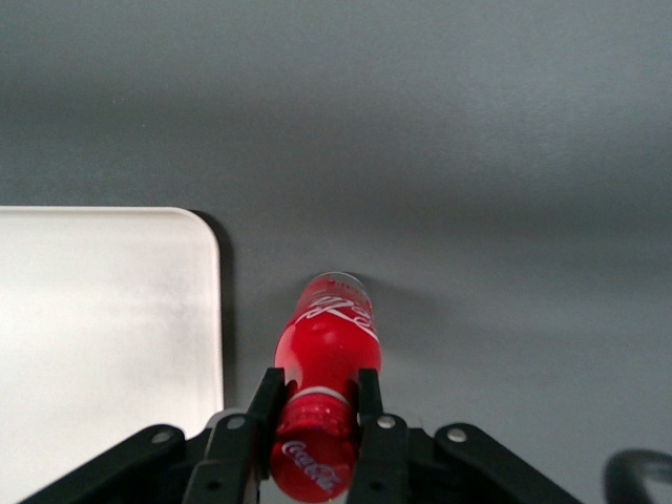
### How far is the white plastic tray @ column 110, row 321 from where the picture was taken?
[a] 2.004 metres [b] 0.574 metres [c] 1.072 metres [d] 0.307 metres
d

